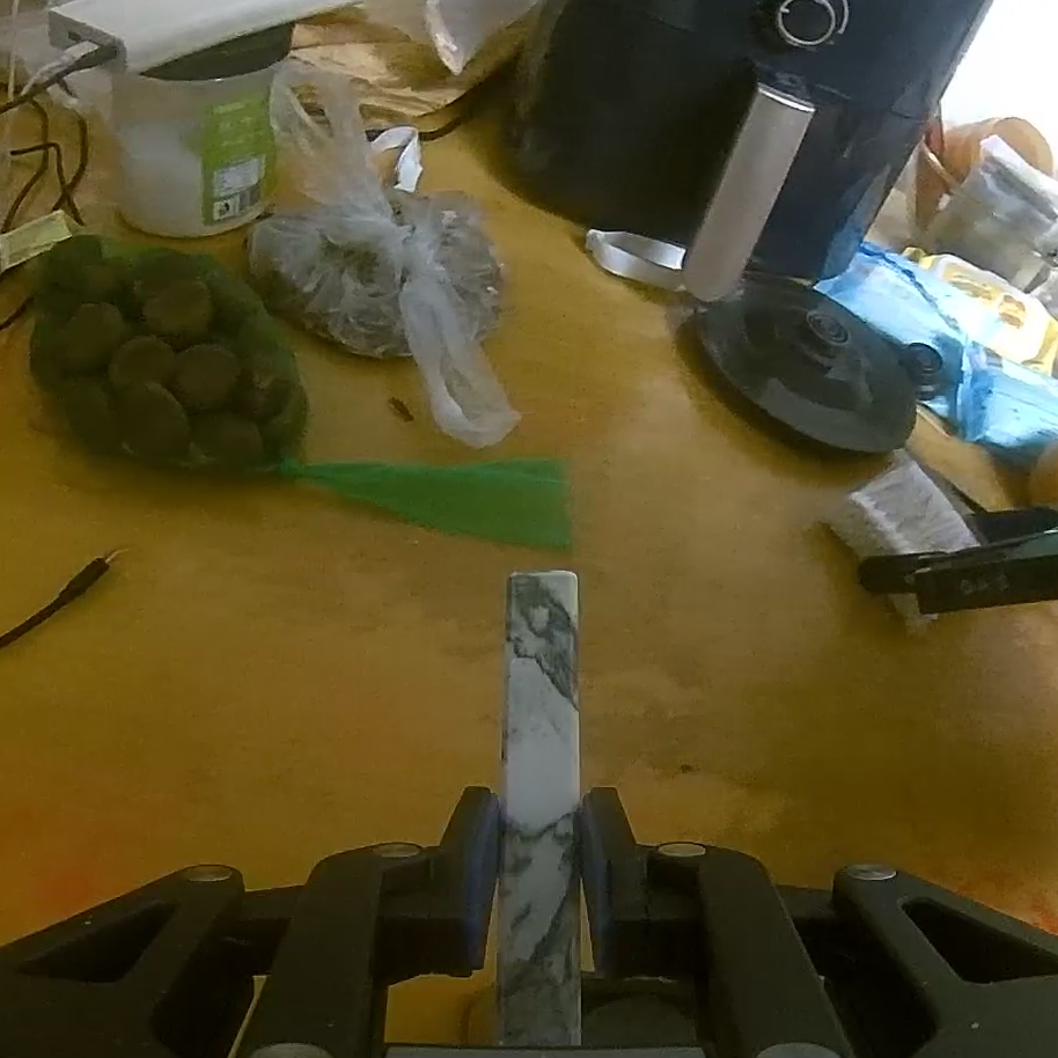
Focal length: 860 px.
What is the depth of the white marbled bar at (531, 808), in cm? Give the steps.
Actual size ≈ 1.2 cm
Opposite edges: (502, 808), (579, 808)
Apparent size = 579 − 502 = 77 px
Depth = focal length × actual size / apparent size = 860 × 1.2 / 77 = 13.4 cm
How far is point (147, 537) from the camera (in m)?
0.300
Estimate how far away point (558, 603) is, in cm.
14.7
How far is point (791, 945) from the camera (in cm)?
7.9
